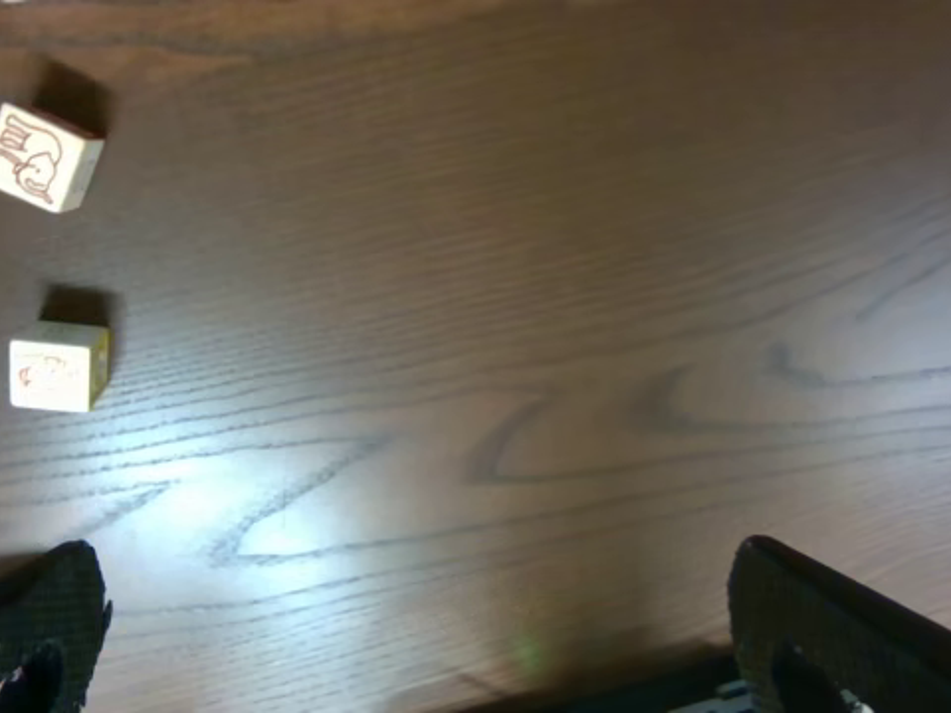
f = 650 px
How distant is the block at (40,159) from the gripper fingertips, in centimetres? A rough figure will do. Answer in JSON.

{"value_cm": 22}

